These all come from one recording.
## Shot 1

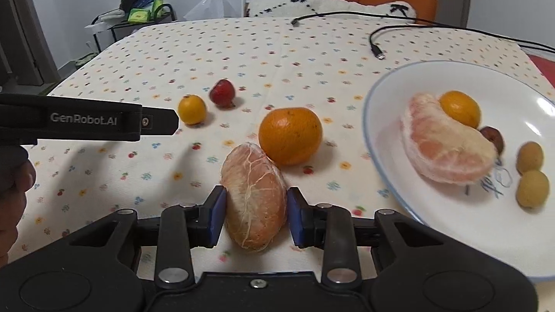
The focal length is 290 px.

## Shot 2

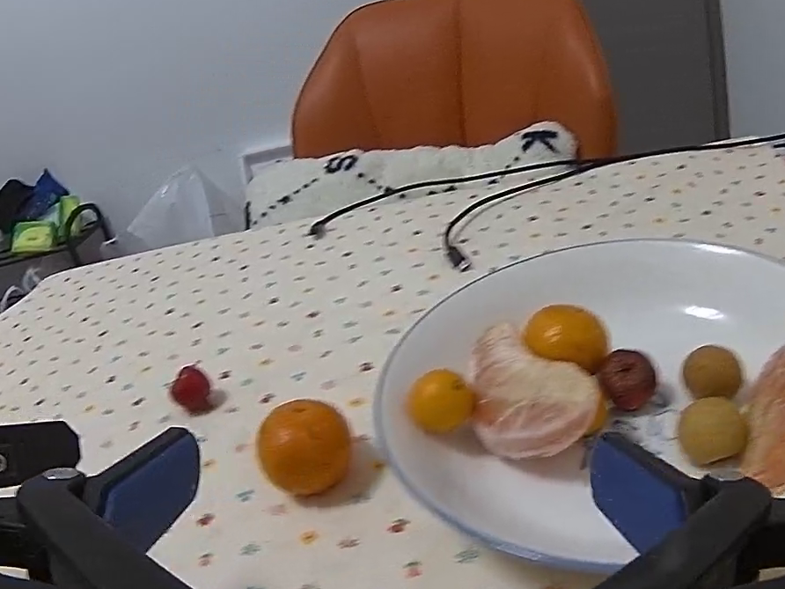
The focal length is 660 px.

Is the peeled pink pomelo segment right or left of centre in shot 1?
right

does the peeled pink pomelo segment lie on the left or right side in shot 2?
right

